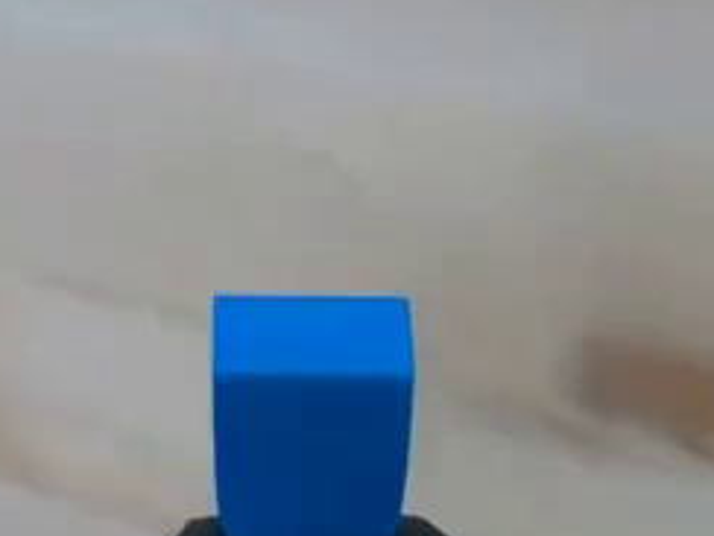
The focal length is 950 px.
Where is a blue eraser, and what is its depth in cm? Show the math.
Position in the image: (314, 352)
Edges: (218, 502), (402, 502)
Apparent size = 402 - 218 = 184 px
Actual size ~ 2.0 cm
Distance = focal length * actual size / apparent size = 950 * 2.0 / 184 = 10.3 cm
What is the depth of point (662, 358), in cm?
14.6
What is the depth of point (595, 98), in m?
0.142
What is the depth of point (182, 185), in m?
0.167
